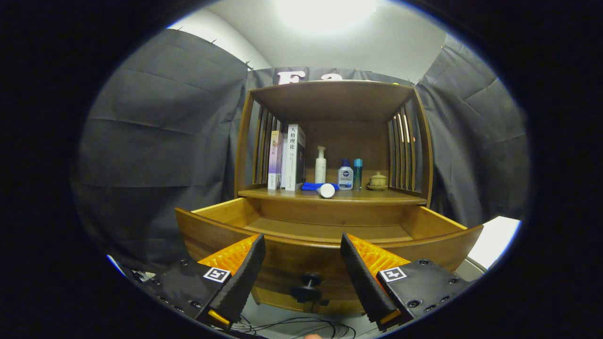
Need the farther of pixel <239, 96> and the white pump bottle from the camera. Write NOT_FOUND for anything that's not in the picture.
Pixel <239, 96>
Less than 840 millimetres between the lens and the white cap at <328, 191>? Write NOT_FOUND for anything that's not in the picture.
Yes
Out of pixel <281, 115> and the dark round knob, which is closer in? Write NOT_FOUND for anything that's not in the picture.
The dark round knob
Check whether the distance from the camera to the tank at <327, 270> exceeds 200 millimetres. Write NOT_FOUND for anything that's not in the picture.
NOT_FOUND
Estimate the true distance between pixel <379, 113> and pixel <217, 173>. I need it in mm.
About 974 millimetres
